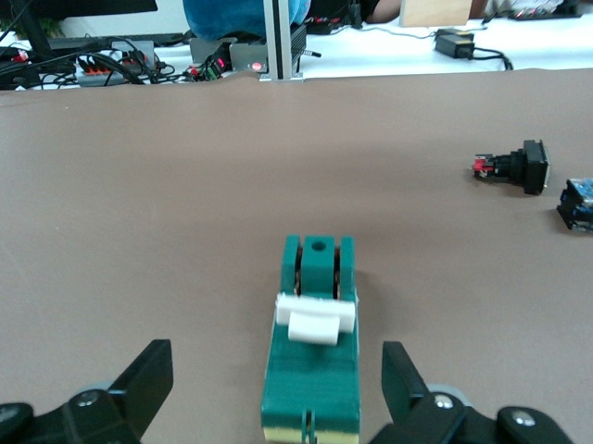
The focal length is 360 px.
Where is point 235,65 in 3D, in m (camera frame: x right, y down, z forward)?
(-0.135, -0.343, 0.760)

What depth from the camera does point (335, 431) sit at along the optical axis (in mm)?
155

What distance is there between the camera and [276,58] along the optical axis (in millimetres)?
658

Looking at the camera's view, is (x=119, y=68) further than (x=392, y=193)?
Yes

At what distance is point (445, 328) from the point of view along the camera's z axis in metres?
0.217

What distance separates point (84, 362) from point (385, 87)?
575mm

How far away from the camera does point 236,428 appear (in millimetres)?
176

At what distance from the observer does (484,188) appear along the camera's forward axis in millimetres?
341

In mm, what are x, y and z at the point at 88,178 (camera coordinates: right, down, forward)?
(-233, -53, 393)

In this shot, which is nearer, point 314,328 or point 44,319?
point 314,328

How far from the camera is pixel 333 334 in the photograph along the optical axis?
163 millimetres

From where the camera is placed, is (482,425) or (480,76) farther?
(480,76)

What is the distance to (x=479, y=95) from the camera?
1.815 feet

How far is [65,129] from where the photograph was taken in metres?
0.521

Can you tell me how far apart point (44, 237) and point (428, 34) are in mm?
1096

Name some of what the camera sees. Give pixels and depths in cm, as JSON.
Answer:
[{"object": "switch", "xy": [312, 371], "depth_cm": 16.7}]

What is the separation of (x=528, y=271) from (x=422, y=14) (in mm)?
1193

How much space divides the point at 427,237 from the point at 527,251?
0.072 meters
